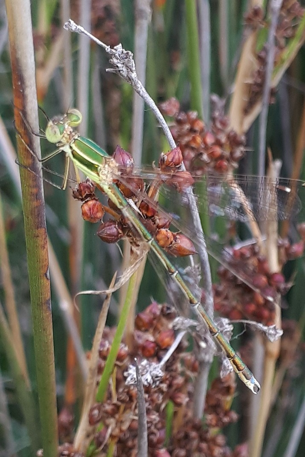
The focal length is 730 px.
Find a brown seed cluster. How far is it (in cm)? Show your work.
Location: (144, 208)
Edge pixels: (73, 194), (190, 239)
Apparent size = sqrt((190 - 73)^2 + (239 - 194)^2) = 125 px
Real size: about 1.6 cm
Distance from the camera = focal length * real size / apparent size = 730 * 1.6 / 125 = 9.3 cm
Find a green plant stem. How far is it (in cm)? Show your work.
Location: (116, 340)
Edge pixels: (99, 401), (136, 271)
Apparent size = sqrt((136 - 99)^2 + (401 - 271)^2) = 135 px
Real size: about 1.8 cm
Distance from the camera = focal length * real size / apparent size = 730 * 1.8 / 135 = 9.7 cm
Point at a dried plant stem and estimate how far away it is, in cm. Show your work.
Location: (130, 76)
Edge pixels: (71, 21), (213, 309)
Apparent size = sqrt((213 - 71)^2 + (309 - 21)^2) = 321 px
Real size: about 3.9 cm
Distance from the camera = focal length * real size / apparent size = 730 * 3.9 / 321 = 8.9 cm
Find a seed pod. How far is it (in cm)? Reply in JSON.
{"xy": [181, 246], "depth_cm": 9.5}
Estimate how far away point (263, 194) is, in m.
0.131
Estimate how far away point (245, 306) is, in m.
0.116
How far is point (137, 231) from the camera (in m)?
0.093
